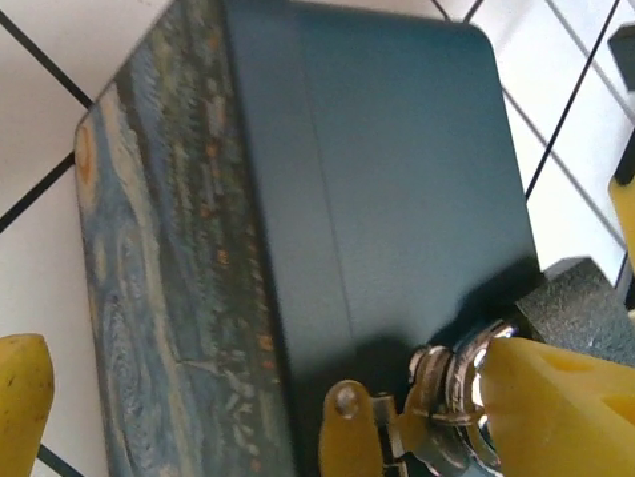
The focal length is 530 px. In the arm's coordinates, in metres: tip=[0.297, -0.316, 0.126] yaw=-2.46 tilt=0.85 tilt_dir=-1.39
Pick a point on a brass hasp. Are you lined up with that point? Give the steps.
Brass hasp: at (348, 419)
Where the gripper would land if lowered vertically: (266, 362)
Gap right in the picture ≈ 0.009 m
Gap up in the picture ≈ -0.009 m
Picture right, in the arm's axes = (cos(yaw), sin(yaw)) = (cos(-2.46), sin(-2.46)) = (-0.777, -0.630)
Picture up, in the arm's axes = (-sin(yaw), cos(yaw)) = (0.630, -0.777)
Move = gap right × picture right + gap up × picture up = 0.009 × (-0.777, -0.630) + (-0.009) × (0.630, -0.777) = (-0.013, 0.001) m
New position = tip + move = (0.297, -0.316) + (-0.013, 0.001) = (0.284, -0.315) m
Distance to move = √((-0.013)² + 0.001²) = 0.013 m
Lined up (within 0.02 m)? 0.013 < 0.02, so yes
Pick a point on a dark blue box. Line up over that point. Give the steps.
Dark blue box: at (394, 195)
Where the gripper would land if lowered vertically: (266, 362)
Gap right in the picture ≈ 0.021 m
Gap up in the picture ≈ 0.031 m
Picture right, in the arm's axes = (cos(yaw), sin(yaw)) = (cos(-2.46), sin(-2.46)) = (-0.777, -0.630)
Picture up, in the arm's axes = (-sin(yaw), cos(yaw)) = (0.630, -0.777)
Move = gap right × picture right + gap up × picture up = 0.021 × (-0.777, -0.630) + 0.031 × (0.630, -0.777) = (0.003, -0.037) m
New position = tip + move = (0.297, -0.316) + (0.003, -0.037) = (0.300, -0.353) m
Distance to move = √(0.003² + (-0.037)²) = 0.037 m
Already lined up (within 0.02 m)? 0.037 ≥ 0.02, so no
